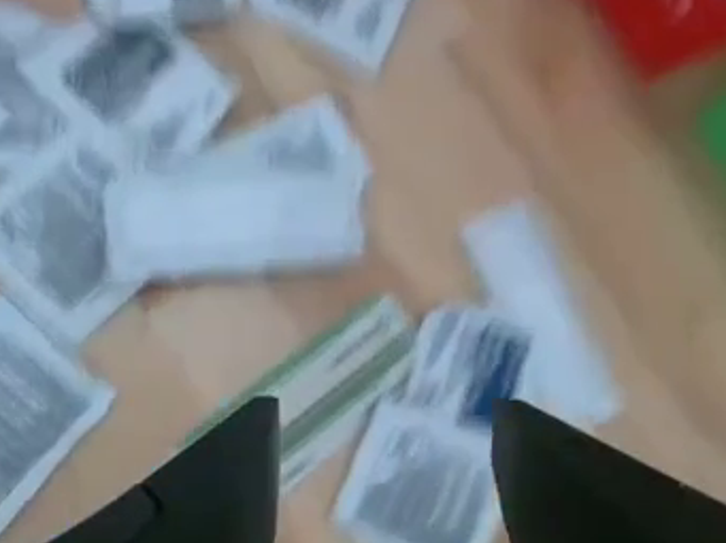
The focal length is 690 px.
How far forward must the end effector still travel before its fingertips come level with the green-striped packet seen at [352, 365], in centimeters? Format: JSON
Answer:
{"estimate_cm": 11.5}
